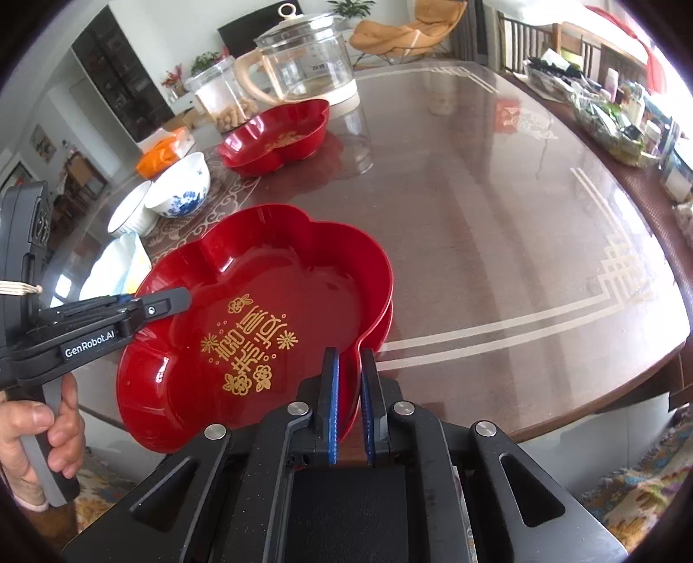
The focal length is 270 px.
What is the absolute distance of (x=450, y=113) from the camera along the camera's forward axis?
0.310m

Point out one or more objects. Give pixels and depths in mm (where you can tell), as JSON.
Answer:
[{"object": "round brown table", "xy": [497, 216], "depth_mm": 209}, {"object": "red flower-shaped plate", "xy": [269, 295], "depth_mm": 188}, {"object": "cluttered tray", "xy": [607, 126]}]

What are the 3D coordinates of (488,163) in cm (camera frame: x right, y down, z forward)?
(16.2, -13.6, 24.3)

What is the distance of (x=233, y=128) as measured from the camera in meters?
0.470

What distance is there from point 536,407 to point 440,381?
0.075 m

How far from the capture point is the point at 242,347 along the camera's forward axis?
169 millimetres

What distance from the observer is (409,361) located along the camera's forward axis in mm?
173

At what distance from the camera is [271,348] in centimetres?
16.5

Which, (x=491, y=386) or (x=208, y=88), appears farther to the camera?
(x=208, y=88)

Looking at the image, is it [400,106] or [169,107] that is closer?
[400,106]

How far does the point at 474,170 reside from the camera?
242mm

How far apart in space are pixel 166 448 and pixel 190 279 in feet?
0.435

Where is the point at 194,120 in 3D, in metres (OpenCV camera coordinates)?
(-1.628, -1.828, 2.183)

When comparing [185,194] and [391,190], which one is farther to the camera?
[185,194]

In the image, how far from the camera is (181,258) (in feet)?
0.603

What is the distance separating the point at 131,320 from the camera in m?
0.113

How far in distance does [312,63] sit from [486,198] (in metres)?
0.372

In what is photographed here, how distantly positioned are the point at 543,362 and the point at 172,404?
0.878ft
